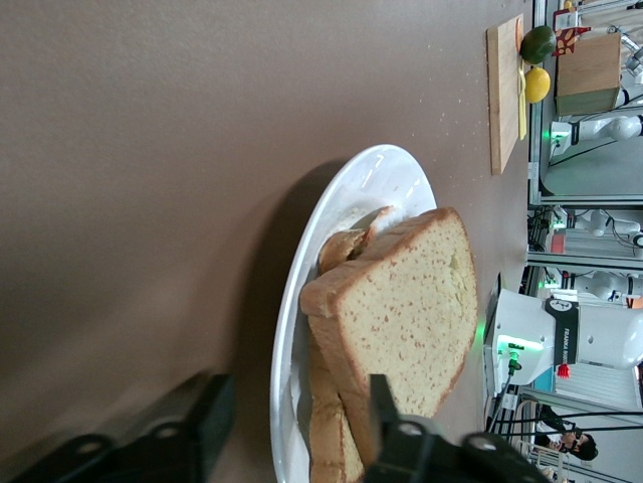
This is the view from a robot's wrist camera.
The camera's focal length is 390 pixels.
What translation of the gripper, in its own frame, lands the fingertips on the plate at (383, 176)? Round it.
Right 5 centimetres / up 10 centimetres / forward 8 centimetres.

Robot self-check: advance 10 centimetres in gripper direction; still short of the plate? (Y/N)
N.

